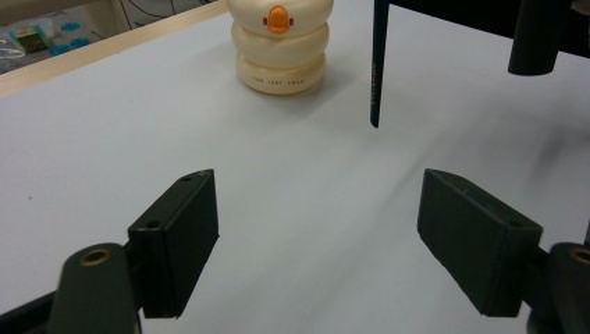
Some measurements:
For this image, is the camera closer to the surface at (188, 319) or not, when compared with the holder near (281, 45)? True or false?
True
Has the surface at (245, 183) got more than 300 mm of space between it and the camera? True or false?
False
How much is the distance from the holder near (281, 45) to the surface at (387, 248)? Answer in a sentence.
The surface at (387, 248) lies at a distance from the holder near (281, 45) of about 201 mm.
